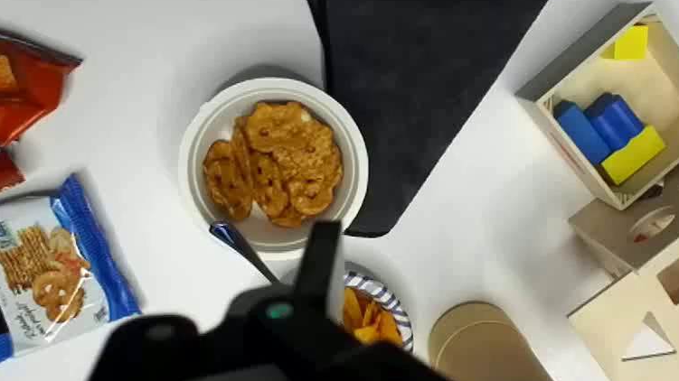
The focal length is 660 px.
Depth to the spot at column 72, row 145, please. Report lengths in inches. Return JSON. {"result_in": 23.6}
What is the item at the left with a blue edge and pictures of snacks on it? It is a snack packet with pretzels pictured on it.
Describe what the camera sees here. A dark gripper is over a white table with a bowl of brown pretzel-shaped snacks, a striped bowl of orange snacks, snack packets, a black cloth and wooden boxes, one holding coloured blocks.
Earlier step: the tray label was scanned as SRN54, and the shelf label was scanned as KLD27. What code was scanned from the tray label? It was SRN54.
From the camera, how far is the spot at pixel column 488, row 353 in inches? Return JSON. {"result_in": 22.2}
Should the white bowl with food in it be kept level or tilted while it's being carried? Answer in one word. Level
